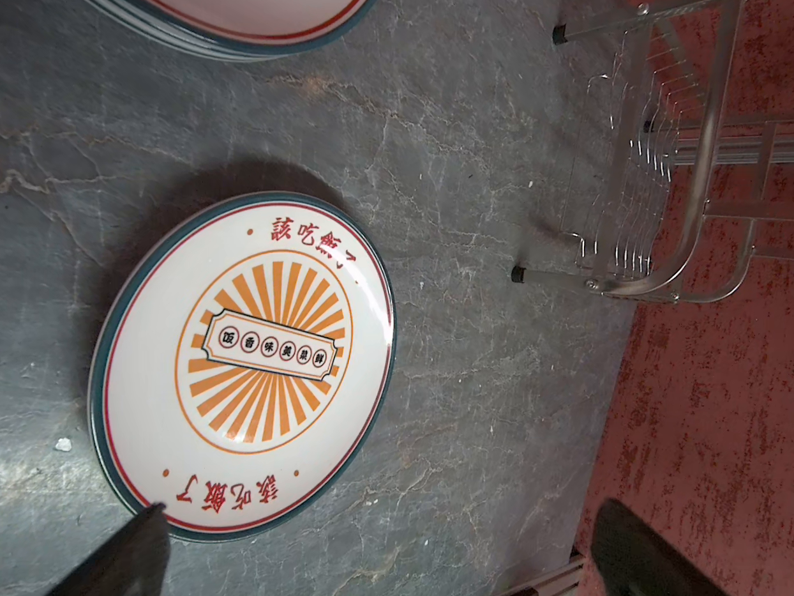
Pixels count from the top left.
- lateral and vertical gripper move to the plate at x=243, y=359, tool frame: 76 millimetres to the left, 56 millimetres down
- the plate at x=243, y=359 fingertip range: 163 millimetres
